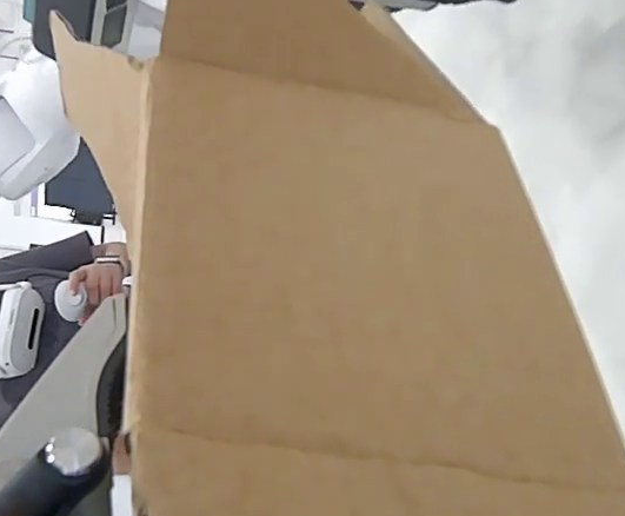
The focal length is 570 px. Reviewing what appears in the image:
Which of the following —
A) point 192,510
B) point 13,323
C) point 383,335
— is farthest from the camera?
point 13,323

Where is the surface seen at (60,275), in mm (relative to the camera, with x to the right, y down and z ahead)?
(-468, 25, 976)

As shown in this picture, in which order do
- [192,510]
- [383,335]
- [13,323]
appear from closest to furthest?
[192,510]
[383,335]
[13,323]

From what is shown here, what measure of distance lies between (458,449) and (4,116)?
0.515 metres

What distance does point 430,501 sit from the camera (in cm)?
6.7

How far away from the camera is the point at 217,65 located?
107 millimetres

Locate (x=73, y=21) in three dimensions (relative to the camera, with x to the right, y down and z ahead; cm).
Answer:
(-9.1, -9.3, 20.3)

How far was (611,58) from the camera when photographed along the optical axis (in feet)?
0.956

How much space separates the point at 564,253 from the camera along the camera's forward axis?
30.8 centimetres

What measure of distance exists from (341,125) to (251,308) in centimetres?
4.4

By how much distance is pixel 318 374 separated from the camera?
0.073 metres

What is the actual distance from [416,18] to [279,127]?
380 mm

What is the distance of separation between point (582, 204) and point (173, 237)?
266 millimetres

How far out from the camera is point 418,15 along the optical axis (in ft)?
1.432

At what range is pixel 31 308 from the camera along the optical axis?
34.03 inches

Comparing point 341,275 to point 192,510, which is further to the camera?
point 341,275

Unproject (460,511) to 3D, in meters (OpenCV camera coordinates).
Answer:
(0.017, 0.029, 0.067)

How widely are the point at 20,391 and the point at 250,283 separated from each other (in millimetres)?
912

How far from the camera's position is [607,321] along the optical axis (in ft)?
0.922

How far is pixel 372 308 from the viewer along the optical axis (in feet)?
0.268

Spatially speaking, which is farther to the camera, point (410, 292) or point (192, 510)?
point (410, 292)
